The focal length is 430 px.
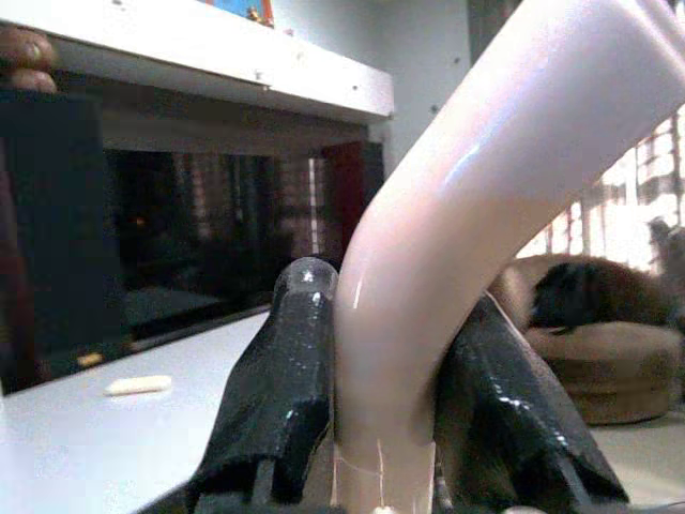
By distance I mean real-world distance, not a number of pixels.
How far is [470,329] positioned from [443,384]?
0.036ft

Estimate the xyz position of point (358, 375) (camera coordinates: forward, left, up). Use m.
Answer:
(0.071, -0.003, -0.020)

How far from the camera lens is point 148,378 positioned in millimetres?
867

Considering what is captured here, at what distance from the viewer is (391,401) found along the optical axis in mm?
72

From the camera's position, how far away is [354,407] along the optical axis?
7.3 centimetres

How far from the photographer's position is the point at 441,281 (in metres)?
0.063

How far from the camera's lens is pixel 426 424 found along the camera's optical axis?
7.5 cm

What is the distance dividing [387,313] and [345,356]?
1.1cm

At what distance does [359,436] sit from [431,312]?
2.8cm

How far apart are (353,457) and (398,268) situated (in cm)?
3.8

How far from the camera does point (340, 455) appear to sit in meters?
0.079

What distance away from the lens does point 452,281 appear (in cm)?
6.3

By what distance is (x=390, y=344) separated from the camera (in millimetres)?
67

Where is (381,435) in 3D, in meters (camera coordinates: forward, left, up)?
(0.075, -0.007, -0.032)

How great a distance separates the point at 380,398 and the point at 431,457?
0.018 meters

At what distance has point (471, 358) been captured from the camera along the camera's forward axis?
2.40 inches

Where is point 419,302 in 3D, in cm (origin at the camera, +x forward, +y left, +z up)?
(6.4, -1.1, -0.8)
